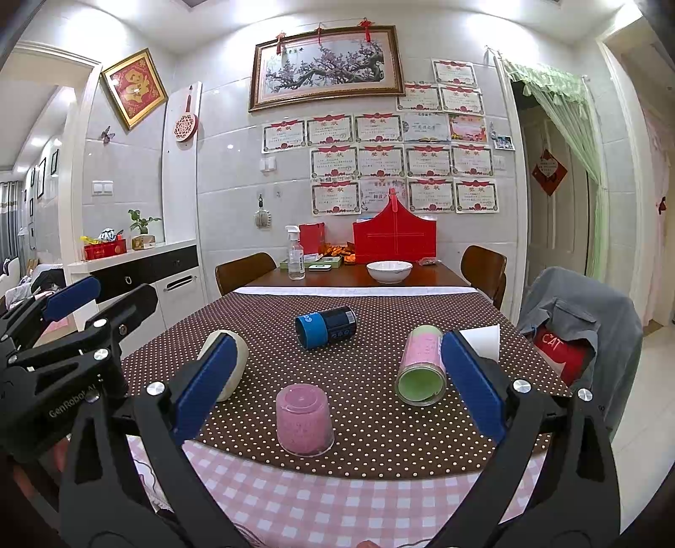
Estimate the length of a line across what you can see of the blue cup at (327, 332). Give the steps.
True size ~ 6.6 cm
Edges: (322, 311), (330, 344)
Size in the image = sqrt((330 - 322)**2 + (344 - 311)**2) = 34 px
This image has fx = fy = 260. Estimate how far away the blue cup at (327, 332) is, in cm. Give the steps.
Distance = focal length * true size / size in the image = 260 * 6.6 / 34 = 50.5 cm
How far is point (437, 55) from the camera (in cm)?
119.1
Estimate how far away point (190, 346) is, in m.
0.48
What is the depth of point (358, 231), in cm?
129.6
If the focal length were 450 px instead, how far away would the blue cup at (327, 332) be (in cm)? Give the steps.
Distance = focal length * true size / size in the image = 450 * 6.6 / 34 = 87.4 cm
